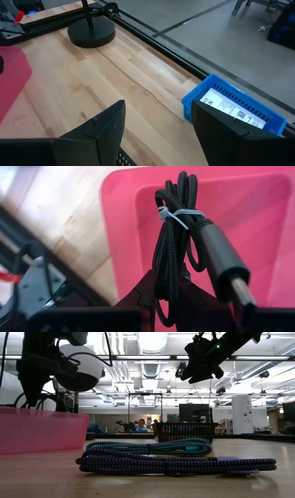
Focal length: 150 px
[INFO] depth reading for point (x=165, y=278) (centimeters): 8.8
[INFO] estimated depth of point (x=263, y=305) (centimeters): 20.2
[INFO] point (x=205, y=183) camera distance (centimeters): 16.4
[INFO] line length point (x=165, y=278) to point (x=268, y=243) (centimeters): 16.0
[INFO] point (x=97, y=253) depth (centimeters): 21.4
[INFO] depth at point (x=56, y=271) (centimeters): 20.4
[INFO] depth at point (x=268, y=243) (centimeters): 17.6
